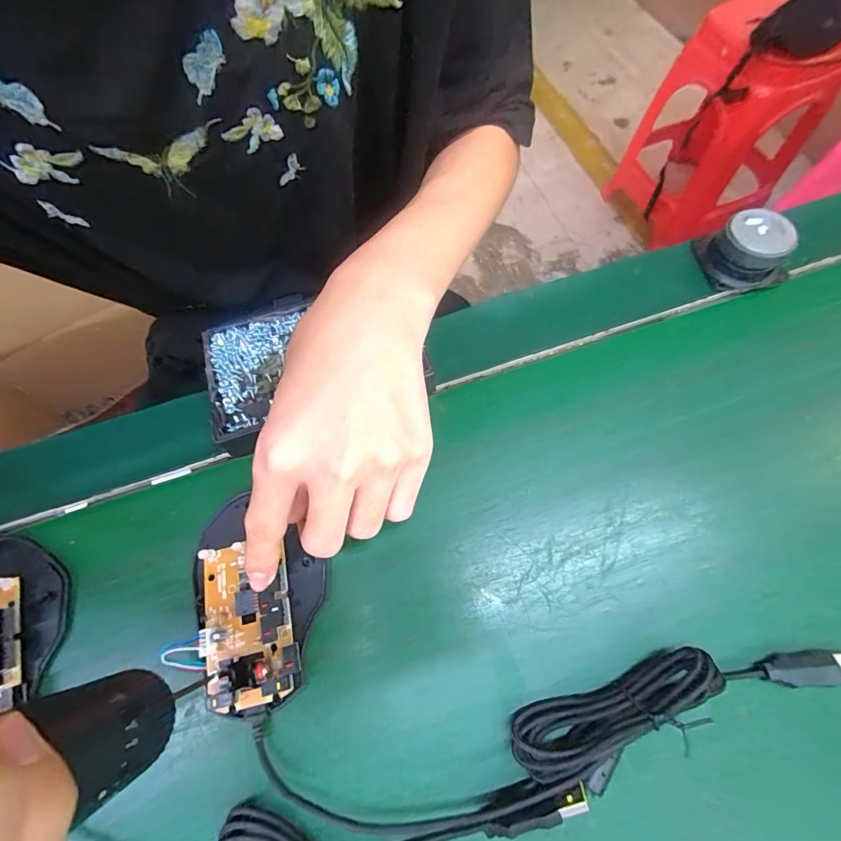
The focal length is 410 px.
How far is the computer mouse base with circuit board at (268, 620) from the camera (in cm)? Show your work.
Opposite edges: (290, 531), (238, 717)
Actual span ≈ 10.6 cm
Span in pixels = √((290 - 238)² + (717 - 531)²) = 193 px
Depth = focal length × actual span / span in pixels = 410 × 10.6 / 193 = 22.5 cm
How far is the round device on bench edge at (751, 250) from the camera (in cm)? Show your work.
Opposite edges: (691, 244), (798, 244)
Actual span ≈ 7.4 cm
Span in pixels = 798 - 691 = 107 px
Depth = focal length × actual span / span in pixels = 410 × 7.4 / 107 = 28.4 cm
